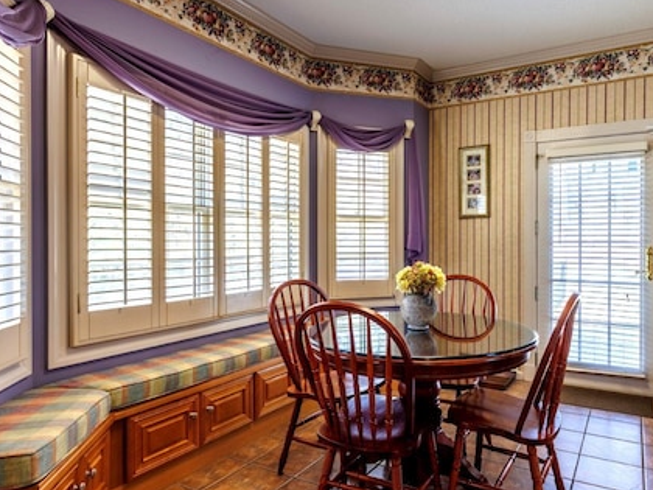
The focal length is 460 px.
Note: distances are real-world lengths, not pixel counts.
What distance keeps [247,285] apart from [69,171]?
1.24 metres

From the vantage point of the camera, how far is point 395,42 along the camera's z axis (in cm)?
353

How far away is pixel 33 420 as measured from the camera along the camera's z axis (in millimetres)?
1802

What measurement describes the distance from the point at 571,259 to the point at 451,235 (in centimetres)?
104

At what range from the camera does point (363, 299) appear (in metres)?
3.79

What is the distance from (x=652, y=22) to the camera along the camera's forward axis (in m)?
2.92

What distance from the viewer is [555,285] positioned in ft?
11.6

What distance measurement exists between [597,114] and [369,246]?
2087 mm

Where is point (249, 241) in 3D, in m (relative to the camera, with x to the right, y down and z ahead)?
(-0.49, -0.02, 3.19)

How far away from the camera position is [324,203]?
3.69 metres

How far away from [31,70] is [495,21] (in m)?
2.71

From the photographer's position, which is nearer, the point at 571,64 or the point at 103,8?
the point at 103,8

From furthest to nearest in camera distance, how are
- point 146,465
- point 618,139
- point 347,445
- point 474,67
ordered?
point 474,67
point 618,139
point 146,465
point 347,445

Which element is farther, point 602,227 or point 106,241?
point 602,227

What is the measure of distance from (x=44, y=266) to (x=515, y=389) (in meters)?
3.16

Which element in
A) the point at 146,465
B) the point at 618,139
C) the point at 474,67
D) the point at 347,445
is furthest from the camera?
the point at 474,67

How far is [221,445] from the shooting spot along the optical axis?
2643 mm

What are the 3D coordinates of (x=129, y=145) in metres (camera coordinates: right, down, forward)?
(-0.98, -0.51, 2.53)

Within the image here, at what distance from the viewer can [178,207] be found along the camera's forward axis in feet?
9.04

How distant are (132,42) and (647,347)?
3.91m

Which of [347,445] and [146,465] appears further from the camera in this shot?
[146,465]

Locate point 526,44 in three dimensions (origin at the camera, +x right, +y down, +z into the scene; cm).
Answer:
(157, -157, 340)

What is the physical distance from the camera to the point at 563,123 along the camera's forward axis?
11.4ft
